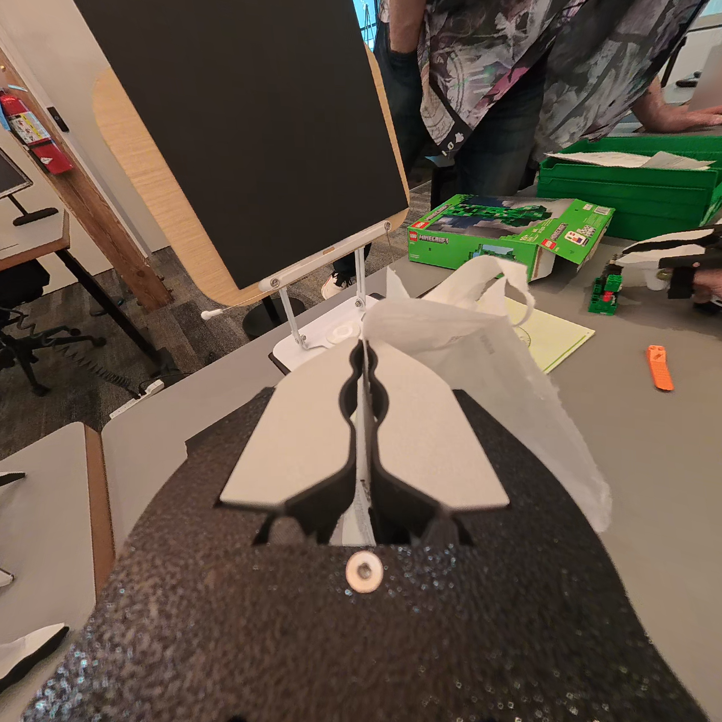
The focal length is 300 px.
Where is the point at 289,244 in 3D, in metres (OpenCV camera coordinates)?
(-0.090, -0.147, 0.381)

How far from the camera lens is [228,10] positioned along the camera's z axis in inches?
11.81

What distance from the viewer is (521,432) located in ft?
0.509

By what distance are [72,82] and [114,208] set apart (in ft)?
2.866

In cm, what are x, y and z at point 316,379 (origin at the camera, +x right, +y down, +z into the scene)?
(-1.5, 0.6, 10.0)

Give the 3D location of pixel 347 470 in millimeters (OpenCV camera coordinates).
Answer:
(-3, 26, 71)

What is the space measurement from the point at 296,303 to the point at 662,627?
1.770m

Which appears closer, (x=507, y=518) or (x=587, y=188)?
(x=507, y=518)

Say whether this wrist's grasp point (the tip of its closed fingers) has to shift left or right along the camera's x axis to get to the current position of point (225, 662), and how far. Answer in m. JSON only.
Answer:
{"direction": "left", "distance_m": 0.018}

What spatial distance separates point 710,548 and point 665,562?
0.040m

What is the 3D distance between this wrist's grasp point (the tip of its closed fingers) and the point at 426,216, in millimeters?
642

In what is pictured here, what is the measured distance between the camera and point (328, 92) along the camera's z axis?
36.9 cm

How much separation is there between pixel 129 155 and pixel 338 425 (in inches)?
14.33

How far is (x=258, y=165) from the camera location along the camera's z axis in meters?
0.344

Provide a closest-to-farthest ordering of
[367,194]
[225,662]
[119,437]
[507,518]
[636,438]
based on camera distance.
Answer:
[225,662], [507,518], [636,438], [367,194], [119,437]

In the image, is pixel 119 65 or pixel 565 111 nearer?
pixel 119 65

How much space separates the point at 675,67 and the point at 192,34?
451.4 centimetres

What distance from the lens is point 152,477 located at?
0.396 meters

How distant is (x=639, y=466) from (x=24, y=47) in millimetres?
3960

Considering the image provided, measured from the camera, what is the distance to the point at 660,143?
0.638m

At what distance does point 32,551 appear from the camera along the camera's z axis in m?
0.320

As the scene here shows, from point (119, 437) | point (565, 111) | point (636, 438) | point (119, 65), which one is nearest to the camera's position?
point (119, 65)

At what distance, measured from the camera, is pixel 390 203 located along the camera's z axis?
44.8 cm

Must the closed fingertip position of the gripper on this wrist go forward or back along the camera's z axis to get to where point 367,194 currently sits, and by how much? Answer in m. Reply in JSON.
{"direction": "forward", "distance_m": 0.281}

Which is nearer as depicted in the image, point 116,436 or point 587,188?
point 116,436

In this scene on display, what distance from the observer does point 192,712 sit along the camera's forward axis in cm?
3.7

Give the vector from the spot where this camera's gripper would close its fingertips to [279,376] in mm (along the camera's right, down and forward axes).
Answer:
(-134, 34, 353)
